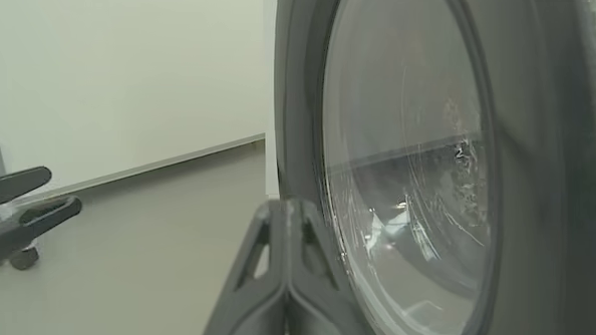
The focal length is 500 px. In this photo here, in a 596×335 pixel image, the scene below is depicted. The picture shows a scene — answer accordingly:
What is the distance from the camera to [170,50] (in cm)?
113.2

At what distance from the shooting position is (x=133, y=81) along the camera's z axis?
1110mm

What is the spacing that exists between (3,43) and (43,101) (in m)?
0.134

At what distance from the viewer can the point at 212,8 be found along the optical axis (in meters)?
1.154

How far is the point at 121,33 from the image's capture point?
107.2 centimetres

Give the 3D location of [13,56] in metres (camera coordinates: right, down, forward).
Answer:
(-0.590, -0.231, 1.001)

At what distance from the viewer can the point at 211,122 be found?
1231 mm

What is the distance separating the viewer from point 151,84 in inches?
44.48

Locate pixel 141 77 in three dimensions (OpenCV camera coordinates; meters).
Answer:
(-0.356, -0.205, 1.117)

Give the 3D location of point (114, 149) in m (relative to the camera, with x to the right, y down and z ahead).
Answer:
(-0.426, -0.043, 1.125)

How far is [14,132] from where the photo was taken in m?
1.031

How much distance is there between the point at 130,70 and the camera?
1.099 meters

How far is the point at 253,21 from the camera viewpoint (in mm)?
1230
